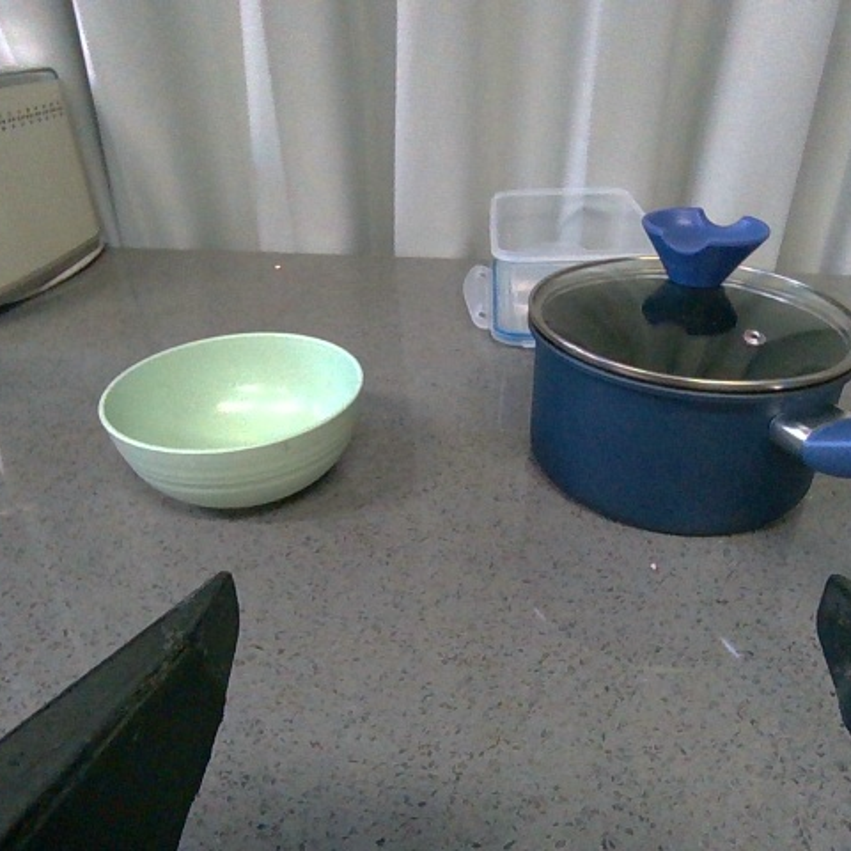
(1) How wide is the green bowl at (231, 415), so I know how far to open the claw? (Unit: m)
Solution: 0.114 meters.
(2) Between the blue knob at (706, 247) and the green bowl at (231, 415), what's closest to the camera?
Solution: The blue knob.
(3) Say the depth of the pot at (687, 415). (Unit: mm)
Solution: 309 millimeters.
